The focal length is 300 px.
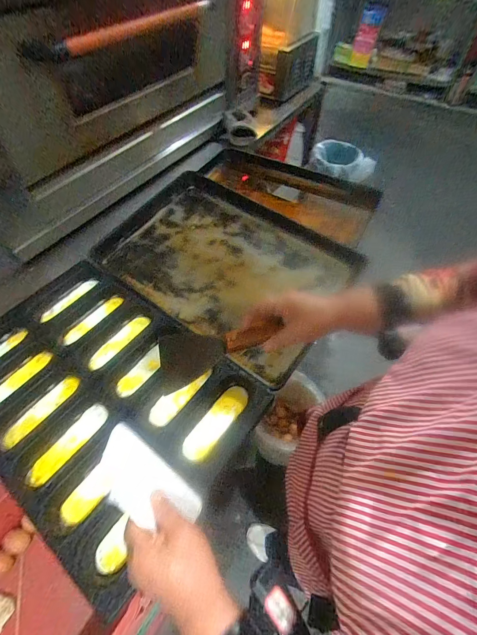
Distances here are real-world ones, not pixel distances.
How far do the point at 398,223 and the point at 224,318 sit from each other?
49.8cm

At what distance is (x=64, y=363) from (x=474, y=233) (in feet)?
3.36

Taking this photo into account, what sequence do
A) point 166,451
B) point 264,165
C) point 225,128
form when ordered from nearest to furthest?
point 166,451 < point 264,165 < point 225,128

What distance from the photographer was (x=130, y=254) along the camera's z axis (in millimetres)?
801

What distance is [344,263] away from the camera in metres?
0.74

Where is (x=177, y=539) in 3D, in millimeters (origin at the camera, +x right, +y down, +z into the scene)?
(-61, 220, 294)

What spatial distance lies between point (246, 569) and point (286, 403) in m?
0.58

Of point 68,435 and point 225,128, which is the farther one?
point 225,128

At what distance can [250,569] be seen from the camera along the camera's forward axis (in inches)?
40.50

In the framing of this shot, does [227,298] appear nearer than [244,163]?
Yes

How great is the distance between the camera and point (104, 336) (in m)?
0.68

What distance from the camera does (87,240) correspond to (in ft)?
3.17

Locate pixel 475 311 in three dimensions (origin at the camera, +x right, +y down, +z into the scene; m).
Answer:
(0.279, -0.007, 0.349)

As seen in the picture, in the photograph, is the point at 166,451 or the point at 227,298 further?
the point at 227,298

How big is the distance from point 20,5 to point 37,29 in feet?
0.13

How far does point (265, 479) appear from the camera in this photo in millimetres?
1167

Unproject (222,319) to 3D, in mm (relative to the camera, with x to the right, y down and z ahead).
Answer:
(-39, 6, 724)

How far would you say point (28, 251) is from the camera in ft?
2.83

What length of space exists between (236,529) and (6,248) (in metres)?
1.19

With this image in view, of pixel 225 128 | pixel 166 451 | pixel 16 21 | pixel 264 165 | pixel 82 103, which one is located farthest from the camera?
pixel 225 128

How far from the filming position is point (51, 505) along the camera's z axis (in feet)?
1.58

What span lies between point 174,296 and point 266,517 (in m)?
0.92

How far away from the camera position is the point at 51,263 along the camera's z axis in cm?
91.0
